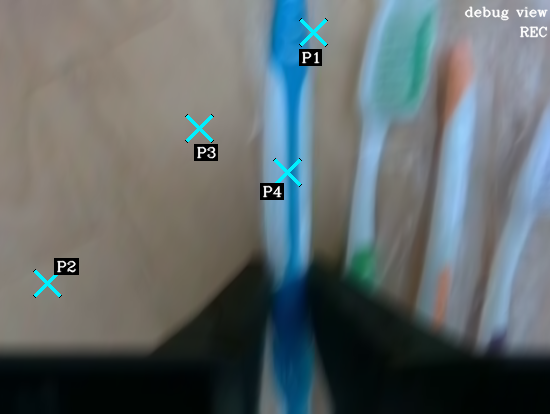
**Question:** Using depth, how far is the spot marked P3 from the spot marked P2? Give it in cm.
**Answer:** 5.8 cm

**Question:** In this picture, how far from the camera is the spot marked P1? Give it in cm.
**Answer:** 9.4 cm

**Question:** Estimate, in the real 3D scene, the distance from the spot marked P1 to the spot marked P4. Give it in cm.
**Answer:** 3.5 cm

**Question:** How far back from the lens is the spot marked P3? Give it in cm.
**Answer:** 9.6 cm

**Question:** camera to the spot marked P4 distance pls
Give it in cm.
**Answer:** 9.3 cm

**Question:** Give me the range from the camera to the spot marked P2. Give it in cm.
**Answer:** 9.5 cm

